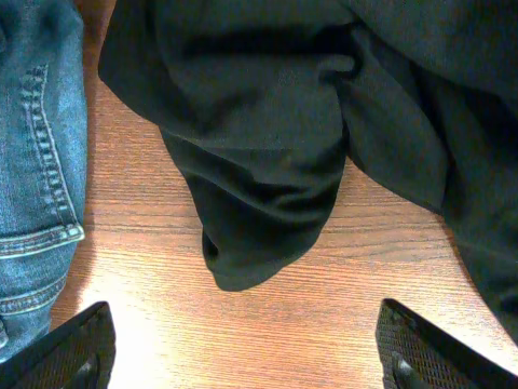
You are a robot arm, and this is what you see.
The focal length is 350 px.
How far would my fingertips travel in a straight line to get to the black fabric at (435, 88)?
16.9cm.
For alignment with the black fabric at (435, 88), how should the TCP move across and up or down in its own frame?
10.3cm right; 4.1cm up.
